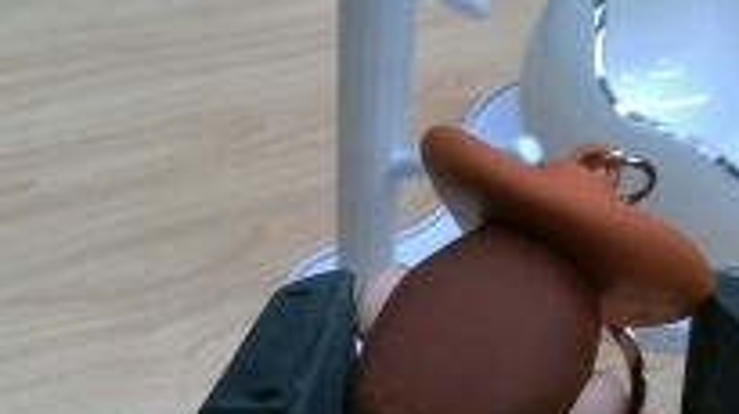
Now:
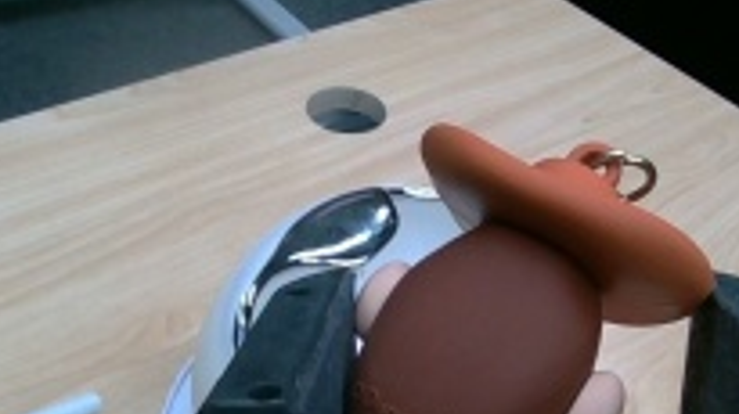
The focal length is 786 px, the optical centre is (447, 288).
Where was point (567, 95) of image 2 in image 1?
out of view
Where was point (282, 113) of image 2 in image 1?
out of view
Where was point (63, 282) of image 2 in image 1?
hidden
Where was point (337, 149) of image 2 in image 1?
out of view
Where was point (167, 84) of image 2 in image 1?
out of view
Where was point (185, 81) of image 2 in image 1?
out of view
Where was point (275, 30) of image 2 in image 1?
out of view
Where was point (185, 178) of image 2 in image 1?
out of view
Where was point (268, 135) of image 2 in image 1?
out of view
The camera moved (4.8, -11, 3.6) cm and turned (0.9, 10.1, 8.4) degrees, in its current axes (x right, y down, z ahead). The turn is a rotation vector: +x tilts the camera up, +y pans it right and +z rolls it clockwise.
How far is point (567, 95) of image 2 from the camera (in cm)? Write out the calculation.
In image 1: out of view, so can't triangulate
Estimated depth ~ 53.5 cm
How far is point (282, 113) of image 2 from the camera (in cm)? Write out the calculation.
In image 1: out of view, so can't triangulate
Estimated depth ~ 47.2 cm
